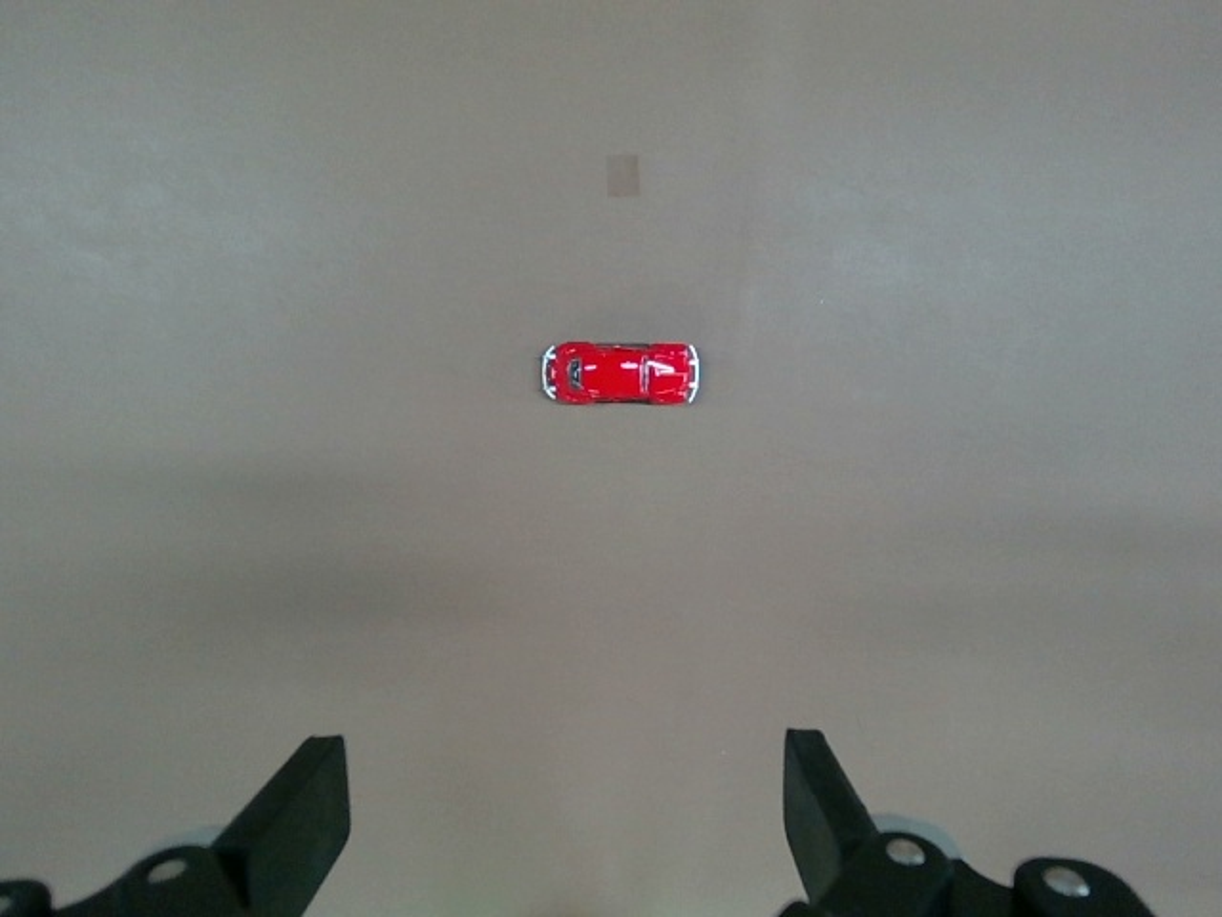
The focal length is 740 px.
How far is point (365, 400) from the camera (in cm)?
56.3
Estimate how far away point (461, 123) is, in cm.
53.2
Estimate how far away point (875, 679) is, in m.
0.622
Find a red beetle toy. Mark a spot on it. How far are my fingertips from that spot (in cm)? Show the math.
Where the fingertips would meet: pixel (570, 746), depth ≈ 16.4 cm
Red beetle toy: pixel (621, 373), depth ≈ 53.9 cm
Forward = object depth − fingertip depth = 53.9 − 16.4 = 37.5 cm
Right of the fingertips ≈ 1.4 cm
Down from the fingertips ≈ -13.0 cm
Straight-line distance = √(forward² + right² + down²) = √(37.5² + 1.4² + (-13.0)²) = 39.7 cm
